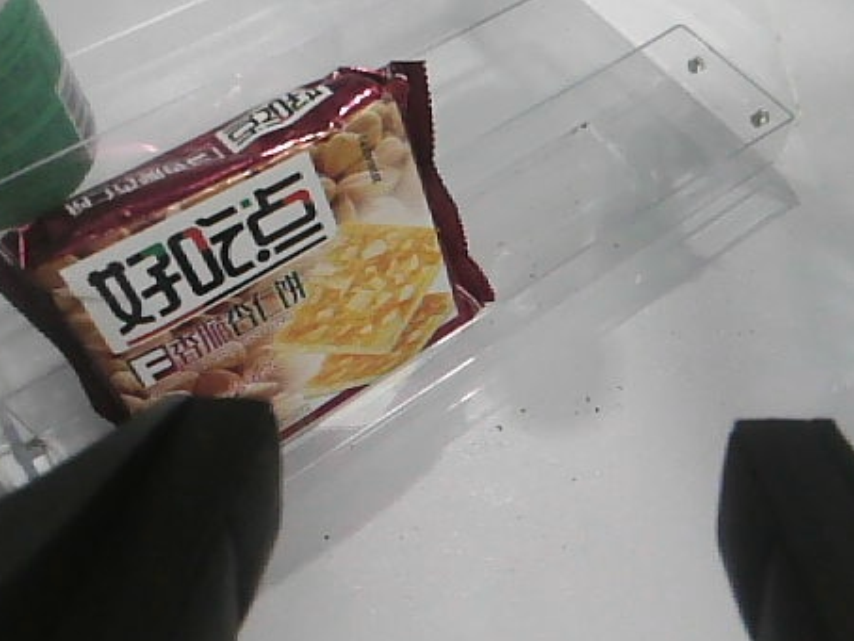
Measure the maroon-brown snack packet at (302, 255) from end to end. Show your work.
Physical size ≈ 13.6 cm
Endpoints: (75, 368), (444, 186)
Apparent size = √((444 - 75)² + (368 - 186)²) = 411 px
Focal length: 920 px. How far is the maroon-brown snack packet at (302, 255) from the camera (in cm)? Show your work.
Distance from the camera = focal length · physical size / apparent size = 920 · 13.6 / 411 = 30.4 cm
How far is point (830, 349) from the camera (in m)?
0.40
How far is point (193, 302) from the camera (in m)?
0.29
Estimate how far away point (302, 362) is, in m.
0.33
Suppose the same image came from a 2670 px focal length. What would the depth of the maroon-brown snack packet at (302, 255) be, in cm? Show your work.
Distance from the camera = focal length · physical size / apparent size = 2670 · 13.6 / 411 = 88.4 cm
